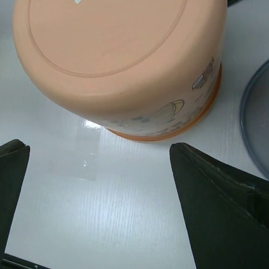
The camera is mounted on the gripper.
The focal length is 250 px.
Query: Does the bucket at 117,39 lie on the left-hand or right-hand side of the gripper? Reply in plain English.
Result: To bring the tool in line with the bucket at 117,39, nudge it right.
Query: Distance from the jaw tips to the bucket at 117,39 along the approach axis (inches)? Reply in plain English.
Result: Counting only the direction the gripper points, the bucket at 117,39 is ahead of the jaw tips by 3.8 inches.
